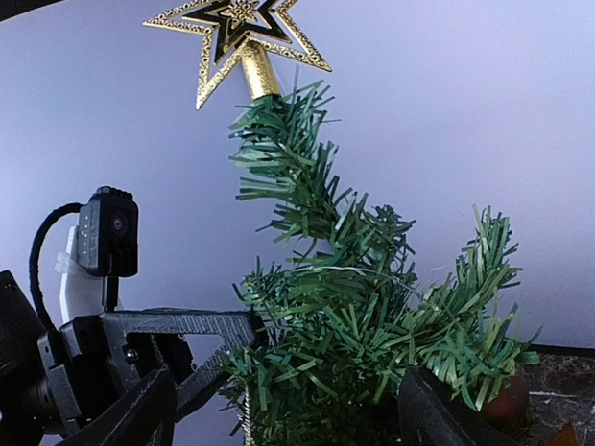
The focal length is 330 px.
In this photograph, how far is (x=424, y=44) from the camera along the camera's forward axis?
1.282 feet

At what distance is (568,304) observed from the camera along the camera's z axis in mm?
385

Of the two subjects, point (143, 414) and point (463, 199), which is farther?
point (463, 199)

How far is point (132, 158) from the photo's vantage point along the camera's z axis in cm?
48.8

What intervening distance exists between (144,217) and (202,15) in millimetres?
431

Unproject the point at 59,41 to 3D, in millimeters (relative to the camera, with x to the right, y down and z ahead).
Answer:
(-410, -317, 406)

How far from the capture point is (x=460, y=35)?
0.347m

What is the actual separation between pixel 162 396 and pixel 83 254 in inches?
4.49

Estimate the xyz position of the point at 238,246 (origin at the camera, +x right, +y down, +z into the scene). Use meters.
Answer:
(-0.108, 0.042, 0.593)

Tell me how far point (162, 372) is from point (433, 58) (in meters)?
0.471

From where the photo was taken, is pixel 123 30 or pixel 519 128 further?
pixel 123 30

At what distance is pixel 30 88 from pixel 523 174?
2.487 ft

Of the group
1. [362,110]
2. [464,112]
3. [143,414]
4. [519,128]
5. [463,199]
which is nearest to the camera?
[143,414]

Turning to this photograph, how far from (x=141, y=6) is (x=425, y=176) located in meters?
0.620

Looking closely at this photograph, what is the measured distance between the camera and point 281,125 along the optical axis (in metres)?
0.123

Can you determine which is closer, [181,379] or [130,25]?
[181,379]

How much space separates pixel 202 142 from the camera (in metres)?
0.568

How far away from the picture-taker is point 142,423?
7.2 centimetres

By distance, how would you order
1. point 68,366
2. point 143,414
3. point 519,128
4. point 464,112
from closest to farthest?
1. point 143,414
2. point 68,366
3. point 519,128
4. point 464,112

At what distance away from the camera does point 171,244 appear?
51.8cm

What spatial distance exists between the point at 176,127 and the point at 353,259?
50.7 cm

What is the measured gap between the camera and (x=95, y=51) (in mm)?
447

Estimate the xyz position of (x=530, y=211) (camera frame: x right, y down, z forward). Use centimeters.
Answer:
(33.2, -1.6, 38.8)
